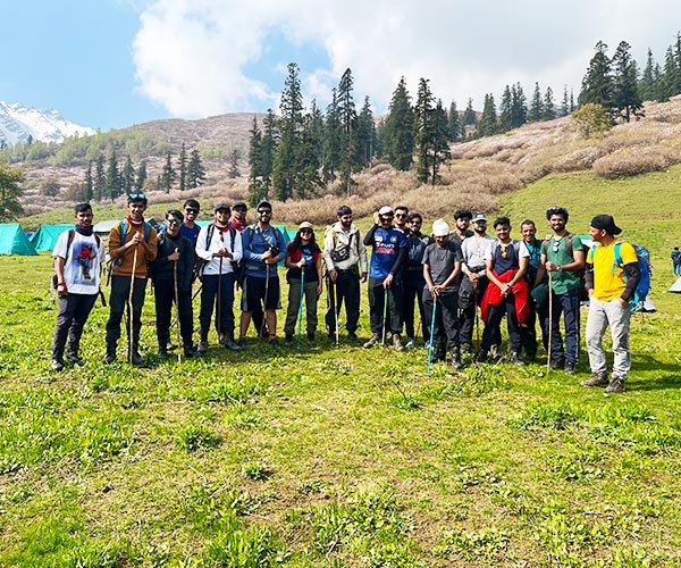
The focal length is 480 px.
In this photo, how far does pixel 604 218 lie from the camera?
286 inches

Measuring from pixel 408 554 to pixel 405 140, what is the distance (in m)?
80.4

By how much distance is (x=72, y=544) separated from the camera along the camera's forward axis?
12.8ft

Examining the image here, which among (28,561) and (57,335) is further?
(57,335)

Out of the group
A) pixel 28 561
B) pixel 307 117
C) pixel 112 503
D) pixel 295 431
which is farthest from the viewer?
pixel 307 117

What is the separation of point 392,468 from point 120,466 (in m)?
2.95

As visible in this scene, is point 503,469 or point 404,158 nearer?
point 503,469

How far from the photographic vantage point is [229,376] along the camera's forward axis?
7906 mm

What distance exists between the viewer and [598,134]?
64.0 meters

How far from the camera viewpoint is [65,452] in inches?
212

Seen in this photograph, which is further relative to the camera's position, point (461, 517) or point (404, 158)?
point (404, 158)

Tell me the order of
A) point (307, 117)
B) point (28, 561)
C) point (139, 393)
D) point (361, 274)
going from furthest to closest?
point (307, 117) > point (361, 274) > point (139, 393) > point (28, 561)

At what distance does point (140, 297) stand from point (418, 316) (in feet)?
24.3

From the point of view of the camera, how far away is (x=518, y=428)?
6027mm

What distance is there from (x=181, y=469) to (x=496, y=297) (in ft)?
19.6

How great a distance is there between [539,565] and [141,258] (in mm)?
7502

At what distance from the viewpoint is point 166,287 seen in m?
8.87

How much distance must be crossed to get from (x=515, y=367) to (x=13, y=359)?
916cm

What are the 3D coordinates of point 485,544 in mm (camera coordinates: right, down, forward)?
(1199, 2158, 3959)

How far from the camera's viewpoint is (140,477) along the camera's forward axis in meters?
4.98

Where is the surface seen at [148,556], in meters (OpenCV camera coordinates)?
(-1.54, 2.18, 3.84)

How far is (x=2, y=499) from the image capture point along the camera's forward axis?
180 inches

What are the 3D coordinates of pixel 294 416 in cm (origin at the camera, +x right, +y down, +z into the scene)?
(-62, 180, 650)
